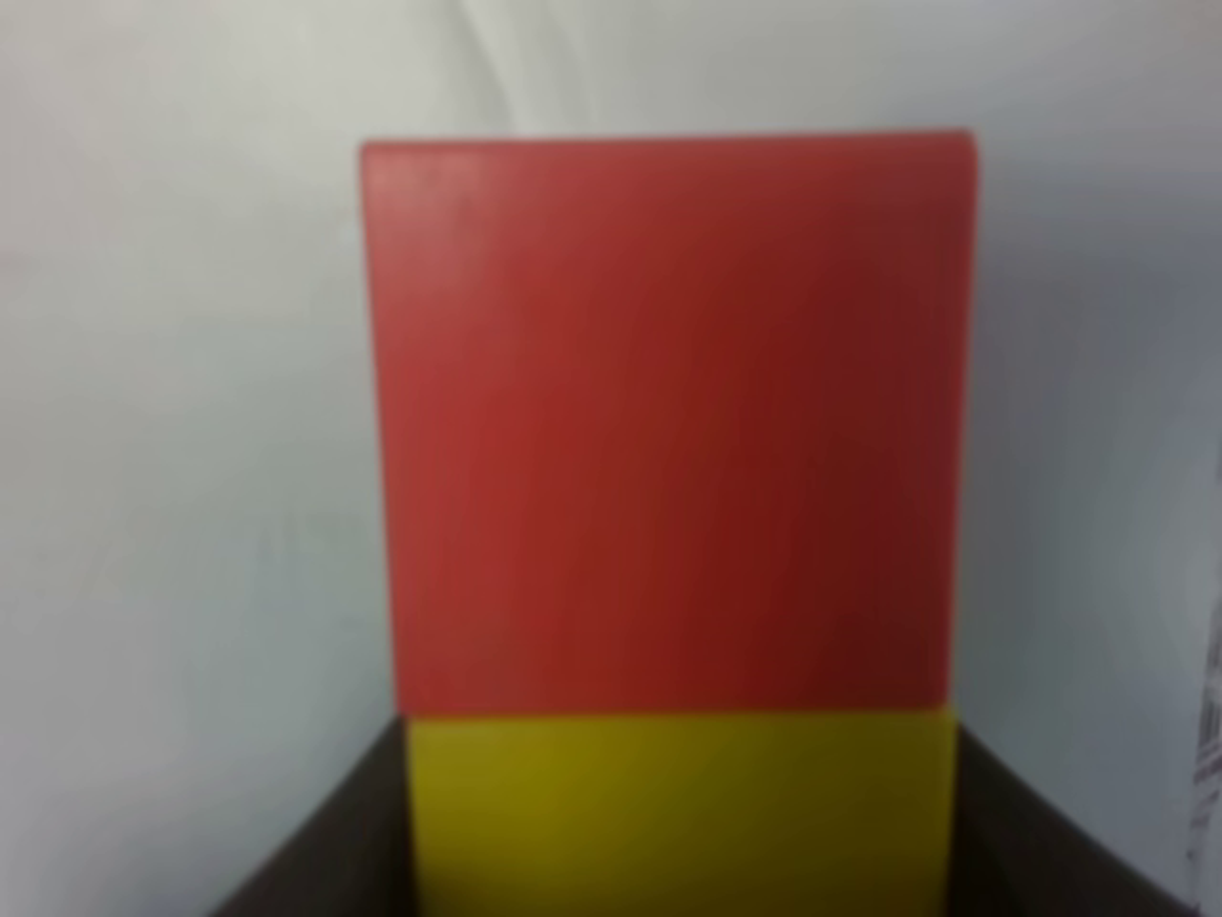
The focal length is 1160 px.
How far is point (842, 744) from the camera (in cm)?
8.9
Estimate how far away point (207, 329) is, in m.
0.11
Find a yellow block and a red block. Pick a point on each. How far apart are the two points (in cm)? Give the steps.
Yellow block: pixel (739, 812), depth ≈ 9.1 cm
Red block: pixel (673, 358), depth ≈ 7.9 cm
Difference in the image plane ≈ 3.5 cm
Depth difference = 9.1 − 7.9 = 1.2 cm
Distance = √(difference in the image plane² + depth difference²) = √(3.5² + 1.2²) = 3.7 cm
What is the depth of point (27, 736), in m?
0.12
